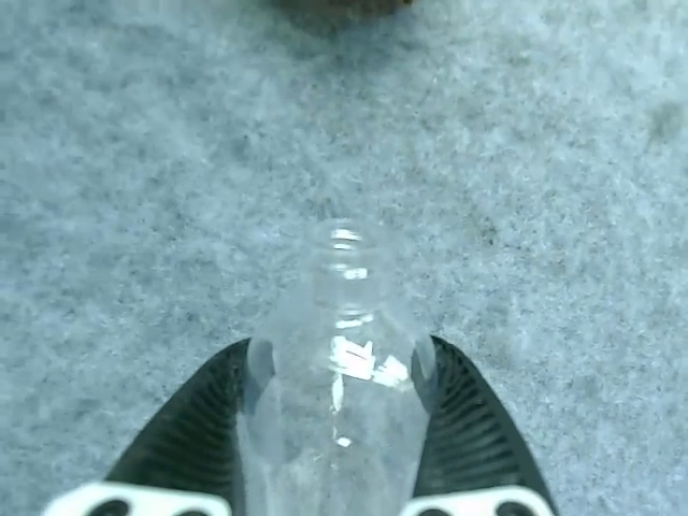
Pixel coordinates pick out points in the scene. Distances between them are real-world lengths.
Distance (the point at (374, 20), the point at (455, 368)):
106 mm
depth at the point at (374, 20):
148 mm
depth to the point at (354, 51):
148 mm
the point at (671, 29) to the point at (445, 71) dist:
85 mm
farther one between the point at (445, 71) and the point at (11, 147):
the point at (445, 71)
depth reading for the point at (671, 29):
168 mm
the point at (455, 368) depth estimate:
111 mm
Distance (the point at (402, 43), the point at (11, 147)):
117 mm
